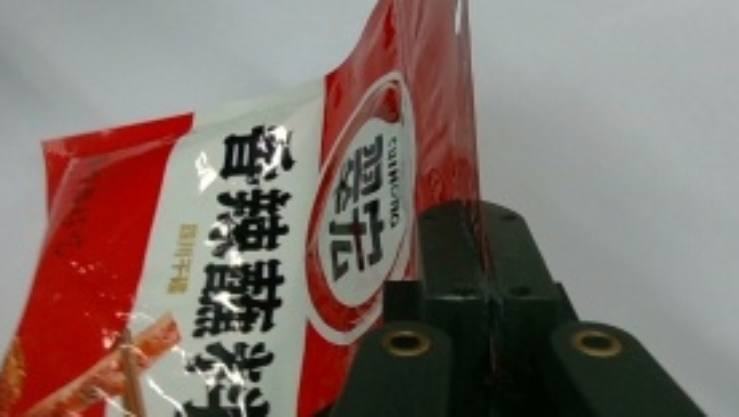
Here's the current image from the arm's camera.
Operator: So which is further, the surface at [587, 76] or the surface at [153, 351]? Return JSON.
Robot: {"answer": "surface at [587, 76]"}
Operator: Say whether the surface at [670, 217] sits closer to the lens than the surface at [22, 322] does. Return JSON.
Robot: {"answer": false}
Operator: Which is at a greater distance from the camera, the surface at [710, 228] or the surface at [360, 12]? Return JSON.
Robot: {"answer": "surface at [360, 12]"}
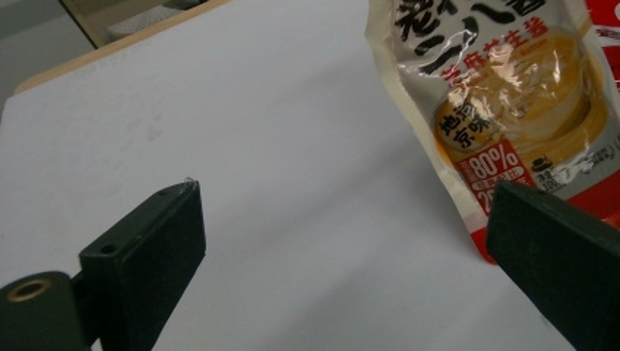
Operator: So which is further, the surface at [265, 214] or the surface at [506, 157]? Return JSON.
Robot: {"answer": "surface at [265, 214]"}
Operator: Say whether the surface at [47, 221] sits closer to the lens than the surface at [243, 19] does. Return JSON.
Robot: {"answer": true}
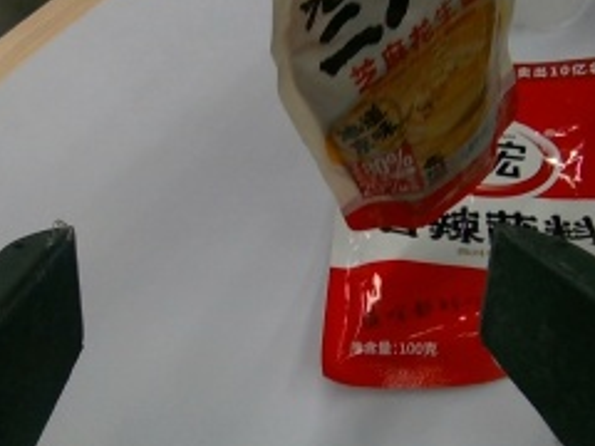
Operator: So which is further, the surface at [286, 340] or the surface at [519, 127]? Return JSON.
Robot: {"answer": "surface at [519, 127]"}
Operator: Say whether the surface at [85, 395] sits closer to the lens than the surface at [127, 75] does. Return JSON.
Robot: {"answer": true}
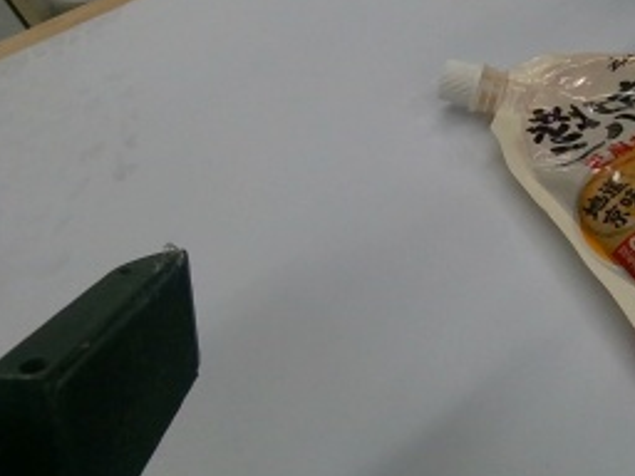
Operator: So which is further, the surface at [393, 254] or the surface at [427, 469]? Return JSON.
Robot: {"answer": "surface at [393, 254]"}
Operator: Say whether the surface at [502, 288] sits closer to the lens than the surface at [157, 187] does. Return JSON.
Robot: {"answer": true}
